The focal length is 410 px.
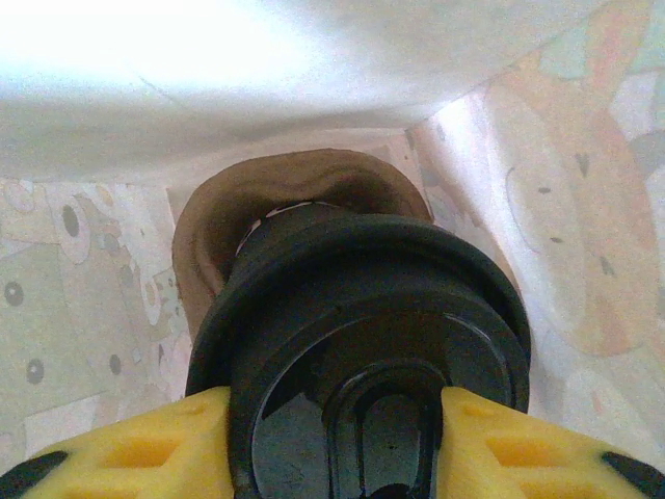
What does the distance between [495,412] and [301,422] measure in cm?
3.7

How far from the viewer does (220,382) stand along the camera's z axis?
9.0cm

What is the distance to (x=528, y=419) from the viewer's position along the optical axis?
0.074 metres

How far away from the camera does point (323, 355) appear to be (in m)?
0.078

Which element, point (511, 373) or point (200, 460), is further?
point (511, 373)

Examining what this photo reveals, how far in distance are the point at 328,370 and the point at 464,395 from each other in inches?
1.16

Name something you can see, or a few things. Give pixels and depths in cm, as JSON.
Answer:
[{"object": "takeout coffee", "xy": [358, 313], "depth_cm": 7.7}]

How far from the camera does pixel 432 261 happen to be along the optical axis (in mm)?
93

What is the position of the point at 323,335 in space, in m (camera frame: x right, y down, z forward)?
(-0.002, 0.015, 0.077)

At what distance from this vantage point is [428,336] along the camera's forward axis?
0.081 metres

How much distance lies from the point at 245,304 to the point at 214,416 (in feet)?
0.075

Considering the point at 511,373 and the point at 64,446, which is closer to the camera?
the point at 64,446

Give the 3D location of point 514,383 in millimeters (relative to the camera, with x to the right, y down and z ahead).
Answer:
(41, 29, 91)

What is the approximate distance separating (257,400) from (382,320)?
0.028 metres

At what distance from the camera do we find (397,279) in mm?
83

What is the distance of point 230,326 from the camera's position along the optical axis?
87 mm

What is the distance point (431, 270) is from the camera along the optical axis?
0.088 metres
